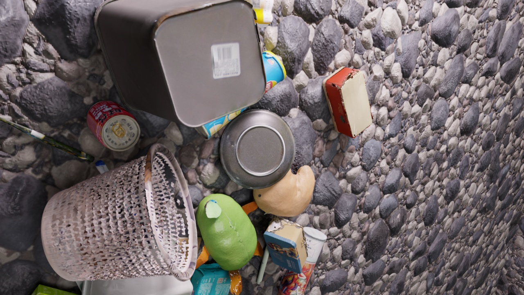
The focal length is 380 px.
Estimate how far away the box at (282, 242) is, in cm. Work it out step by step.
Edge pixels: (285, 219), (285, 268)
Actual size across the line of sight ~ 12.7 cm
Size in pixels = 268 - 219 = 49 px
Depth = focal length * actual size / size in pixels = 380 * 12.7 / 49 = 98.5 cm
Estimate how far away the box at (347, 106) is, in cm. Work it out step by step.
Edge pixels: (339, 68), (358, 134)
Actual size across the line of sight ~ 17.4 cm
Size in pixels = sqrt((358 - 339)**2 + (134 - 68)**2) = 69 px
Depth = focal length * actual size / size in pixels = 380 * 17.4 / 69 = 95.8 cm
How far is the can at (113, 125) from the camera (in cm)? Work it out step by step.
Edge pixels: (93, 105), (134, 145)
Actual size across the line of sight ~ 9.6 cm
Size in pixels = sqrt((134 - 93)**2 + (145 - 105)**2) = 57 px
Depth = focal length * actual size / size in pixels = 380 * 9.6 / 57 = 64.0 cm
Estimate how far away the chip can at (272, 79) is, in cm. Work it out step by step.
Edge pixels: (278, 57), (206, 138)
Actual size across the line of sight ~ 21.7 cm
Size in pixels = sqrt((278 - 206)**2 + (138 - 57)**2) = 108 px
Depth = focal length * actual size / size in pixels = 380 * 21.7 / 108 = 76.4 cm
